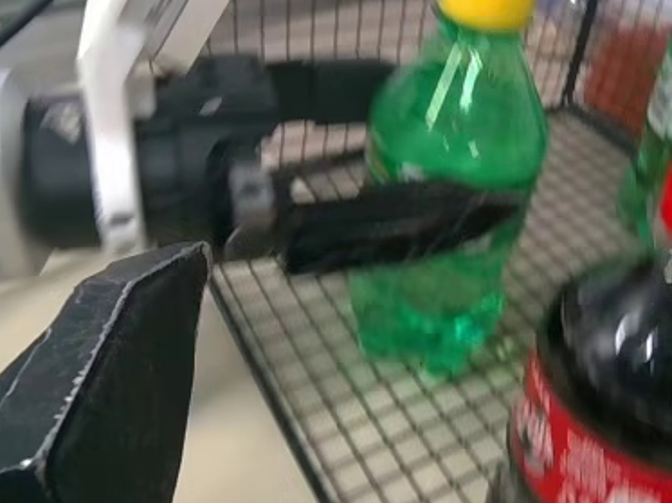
(1) Verify: the red-capped cola bottle at pixel (629,422) has smaller depth from the camera than the spot at pixel (92,406).
Options: No | Yes
Solution: No
(2) Is the spot at pixel (588,249) farther from the camera than the spot at pixel (45,128), or is it the other way around?
Options: the spot at pixel (45,128) | the spot at pixel (588,249)
Solution: the spot at pixel (588,249)
(3) 50 centimeters — is the spot at pixel (179,226) closer than that to the camera?
Options: No | Yes
Solution: Yes
(4) what is distance of the spot at pixel (496,296) to the camera
Options: 27 centimeters | 132 centimeters | 290 centimeters | 60 centimeters
Solution: 27 centimeters
(5) camera to the spot at pixel (424,415) distance pls
Options: 28 centimeters | 226 centimeters | 56 centimeters | 112 centimeters
Solution: 28 centimeters
(6) So how far away from us is the spot at pixel (222,500) in this picture?
Options: 38 centimeters | 17 centimeters | 25 centimeters
Solution: 25 centimeters
